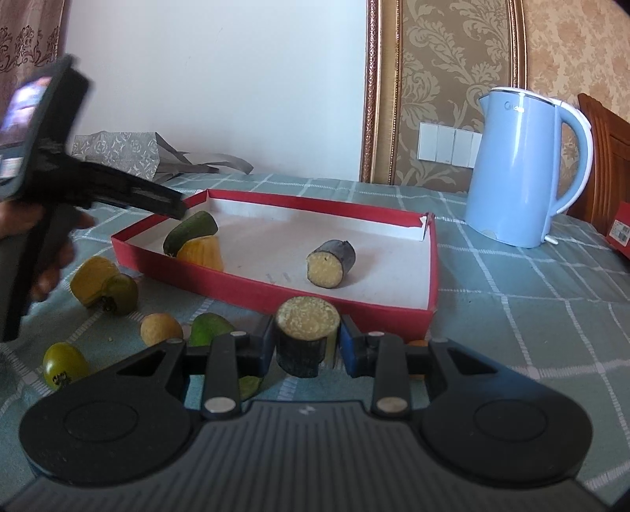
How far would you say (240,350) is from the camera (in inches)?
3.62

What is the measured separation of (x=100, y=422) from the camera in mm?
41

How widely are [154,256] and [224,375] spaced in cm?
20.8

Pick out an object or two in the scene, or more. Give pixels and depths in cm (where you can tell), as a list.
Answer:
- shallow red cardboard tray [244,282]: 20.8 cm
- patterned grey bag [129,153]: 53.2 cm
- smooth pale blue electric kettle [524,169]: 32.5 cm
- green checked tablecloth [512,315]: 22.0 cm
- lime-green fruit [208,329]
- matte yellow ball [160,329]: 17.5 cm

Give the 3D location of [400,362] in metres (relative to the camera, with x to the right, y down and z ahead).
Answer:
(0.027, 0.032, 0.076)

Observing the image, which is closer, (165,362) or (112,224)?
(165,362)

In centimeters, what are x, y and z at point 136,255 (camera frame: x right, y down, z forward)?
(-16.6, 0.6, 25.4)

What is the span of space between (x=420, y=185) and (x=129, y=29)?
108.4 cm

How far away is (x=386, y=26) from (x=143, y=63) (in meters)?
0.76

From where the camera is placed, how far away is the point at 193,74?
0.72 meters

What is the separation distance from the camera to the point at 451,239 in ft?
1.21

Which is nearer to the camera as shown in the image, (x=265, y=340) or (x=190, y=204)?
(x=265, y=340)

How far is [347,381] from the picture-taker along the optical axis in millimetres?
170

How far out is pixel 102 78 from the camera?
756 millimetres

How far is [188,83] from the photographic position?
0.73m

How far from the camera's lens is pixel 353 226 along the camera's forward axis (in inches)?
14.25

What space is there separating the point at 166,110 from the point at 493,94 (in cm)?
87.8

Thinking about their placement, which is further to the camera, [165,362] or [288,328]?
[288,328]
